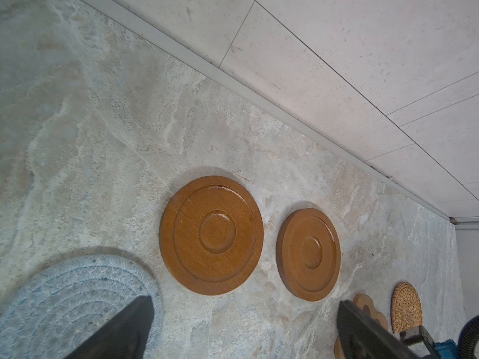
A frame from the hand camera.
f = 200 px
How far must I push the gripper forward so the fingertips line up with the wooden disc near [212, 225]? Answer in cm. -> 10.9 cm
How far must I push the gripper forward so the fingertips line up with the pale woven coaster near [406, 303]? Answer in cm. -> 18.2 cm
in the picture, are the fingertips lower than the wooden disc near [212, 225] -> yes
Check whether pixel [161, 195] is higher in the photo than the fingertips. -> yes
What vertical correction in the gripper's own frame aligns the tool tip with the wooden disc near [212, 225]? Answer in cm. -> 3.4 cm down
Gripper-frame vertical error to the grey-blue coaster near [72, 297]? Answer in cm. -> 4.6 cm down
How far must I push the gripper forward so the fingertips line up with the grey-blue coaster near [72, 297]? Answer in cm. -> 4.1 cm
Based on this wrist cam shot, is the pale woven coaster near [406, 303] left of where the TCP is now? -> no
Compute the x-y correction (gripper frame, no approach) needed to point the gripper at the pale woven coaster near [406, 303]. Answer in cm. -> 30.2 cm to the right; 25.6 cm down
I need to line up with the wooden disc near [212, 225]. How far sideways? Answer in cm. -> 3.2 cm to the left
